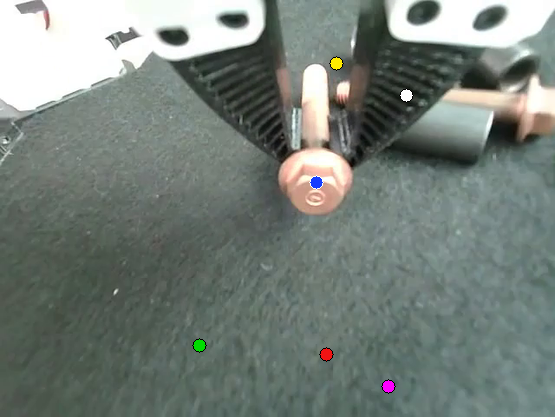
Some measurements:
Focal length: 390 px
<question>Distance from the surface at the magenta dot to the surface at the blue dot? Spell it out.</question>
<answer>five centimetres</answer>
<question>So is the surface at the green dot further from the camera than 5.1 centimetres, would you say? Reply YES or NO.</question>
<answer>YES</answer>
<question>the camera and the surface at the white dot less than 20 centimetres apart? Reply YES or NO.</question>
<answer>YES</answer>
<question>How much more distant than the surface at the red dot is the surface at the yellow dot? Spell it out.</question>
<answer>eight centimetres</answer>
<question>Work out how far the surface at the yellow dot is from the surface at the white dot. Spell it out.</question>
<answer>nine centimetres</answer>
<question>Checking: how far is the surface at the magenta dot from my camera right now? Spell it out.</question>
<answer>nine centimetres</answer>
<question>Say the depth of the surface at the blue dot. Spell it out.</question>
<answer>eleven centimetres</answer>
